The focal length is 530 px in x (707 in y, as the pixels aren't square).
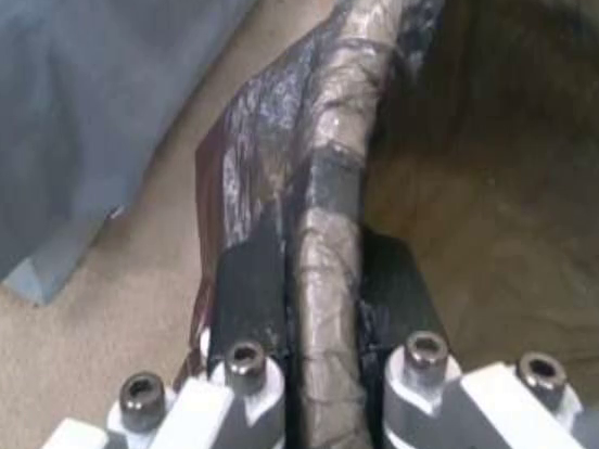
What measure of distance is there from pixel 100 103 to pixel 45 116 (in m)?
0.052

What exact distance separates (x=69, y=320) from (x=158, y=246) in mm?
109

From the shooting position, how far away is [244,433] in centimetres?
9.1

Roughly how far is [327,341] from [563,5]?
4.88 inches

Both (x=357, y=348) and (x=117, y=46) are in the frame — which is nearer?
(x=357, y=348)

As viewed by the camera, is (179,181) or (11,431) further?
(179,181)

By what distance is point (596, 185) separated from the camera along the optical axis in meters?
0.210

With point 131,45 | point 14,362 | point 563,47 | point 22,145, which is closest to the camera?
point 563,47

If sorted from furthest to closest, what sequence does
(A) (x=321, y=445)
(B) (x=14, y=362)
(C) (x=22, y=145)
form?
1. (B) (x=14, y=362)
2. (C) (x=22, y=145)
3. (A) (x=321, y=445)

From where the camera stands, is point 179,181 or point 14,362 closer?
point 14,362

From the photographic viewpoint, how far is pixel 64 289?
0.548m

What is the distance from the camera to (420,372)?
98 millimetres

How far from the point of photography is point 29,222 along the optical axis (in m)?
0.394

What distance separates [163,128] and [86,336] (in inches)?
6.99

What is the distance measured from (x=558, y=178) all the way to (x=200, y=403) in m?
0.174

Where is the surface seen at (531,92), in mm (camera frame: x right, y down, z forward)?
(82, -35, 195)

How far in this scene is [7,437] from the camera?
18.23 inches

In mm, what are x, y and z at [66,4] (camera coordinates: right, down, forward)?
(-159, -112, 349)

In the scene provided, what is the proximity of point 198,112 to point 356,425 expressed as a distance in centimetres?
61.9

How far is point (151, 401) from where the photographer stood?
0.305 feet

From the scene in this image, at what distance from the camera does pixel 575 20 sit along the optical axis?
17.5 cm

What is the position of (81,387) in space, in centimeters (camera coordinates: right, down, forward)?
(-20.9, 11.8, 49.7)

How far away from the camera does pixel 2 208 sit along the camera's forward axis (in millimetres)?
364
